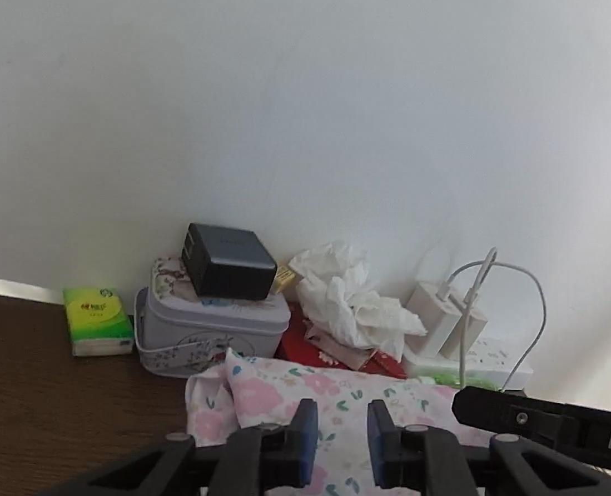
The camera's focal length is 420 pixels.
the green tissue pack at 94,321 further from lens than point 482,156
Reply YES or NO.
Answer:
NO
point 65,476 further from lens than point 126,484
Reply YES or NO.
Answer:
YES
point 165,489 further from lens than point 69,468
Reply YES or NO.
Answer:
NO
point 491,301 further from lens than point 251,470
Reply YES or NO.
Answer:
YES
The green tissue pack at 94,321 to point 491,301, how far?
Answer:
Between the green tissue pack at 94,321 and point 491,301, the distance is 41.1 cm.
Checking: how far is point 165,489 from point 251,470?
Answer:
The estimated distance from point 251,470 to point 165,489 is 1.9 cm.
